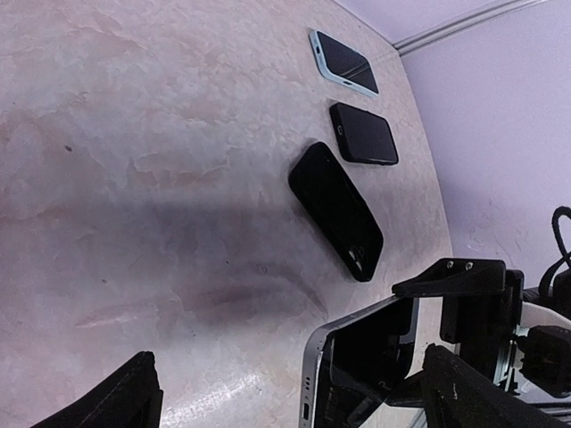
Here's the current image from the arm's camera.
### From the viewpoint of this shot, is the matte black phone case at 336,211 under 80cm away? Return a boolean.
True

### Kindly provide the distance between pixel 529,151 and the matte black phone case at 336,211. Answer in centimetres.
56.5

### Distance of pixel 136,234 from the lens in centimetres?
17.8

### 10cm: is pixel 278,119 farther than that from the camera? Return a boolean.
True

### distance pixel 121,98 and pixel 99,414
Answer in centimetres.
19.1

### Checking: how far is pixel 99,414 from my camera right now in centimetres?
5.8

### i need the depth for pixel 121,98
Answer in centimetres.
18.4

